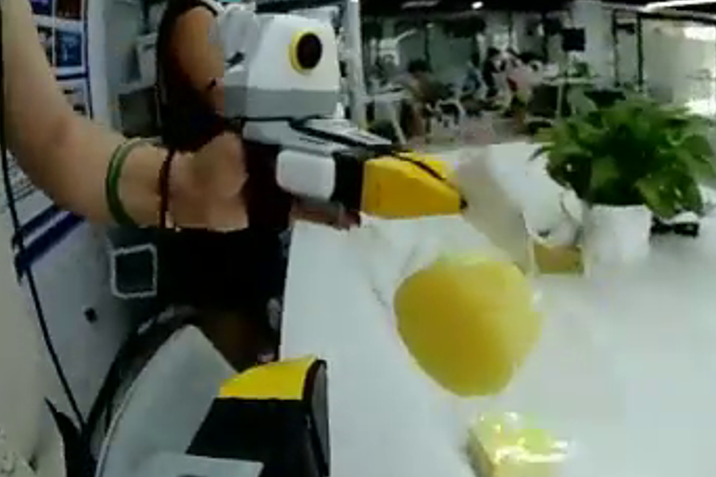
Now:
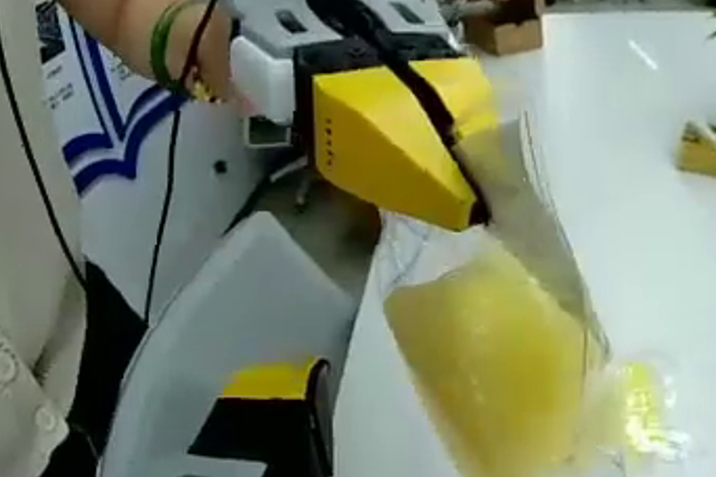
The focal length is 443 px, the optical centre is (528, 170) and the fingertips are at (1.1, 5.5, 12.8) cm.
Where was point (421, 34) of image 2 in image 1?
[383, 144]
